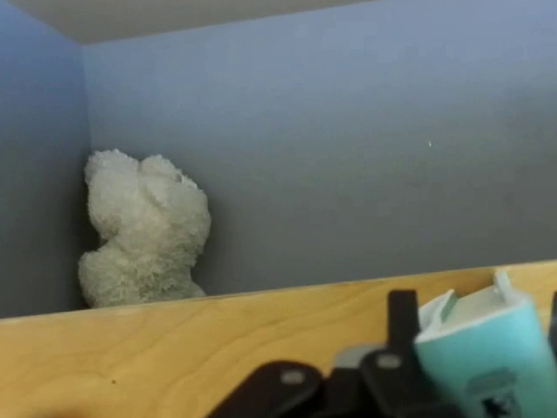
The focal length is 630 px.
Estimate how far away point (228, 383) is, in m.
0.288
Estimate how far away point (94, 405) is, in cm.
29.5
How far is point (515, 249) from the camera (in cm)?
49.8
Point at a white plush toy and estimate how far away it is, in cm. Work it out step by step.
Pixel: (146, 201)
Edges: (95, 227), (207, 234)
Size in pixels = √((207 - 95)² + (234 - 227)²) = 112 px
True size ≈ 8.2 cm
Depth = focal length × true size / size in pixels = 630 × 8.2 / 112 = 46.1 cm
